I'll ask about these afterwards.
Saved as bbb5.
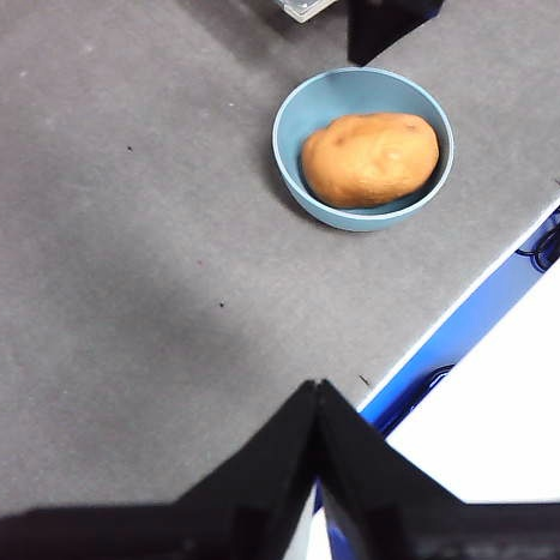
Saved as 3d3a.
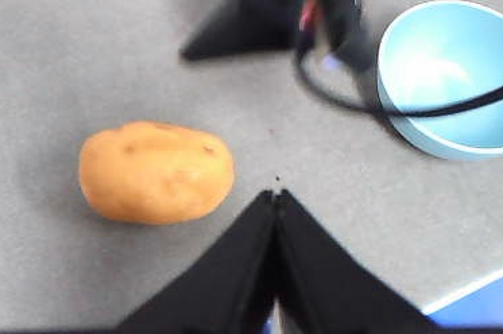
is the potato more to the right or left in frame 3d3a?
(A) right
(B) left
B

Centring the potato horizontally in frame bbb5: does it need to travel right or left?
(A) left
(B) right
A

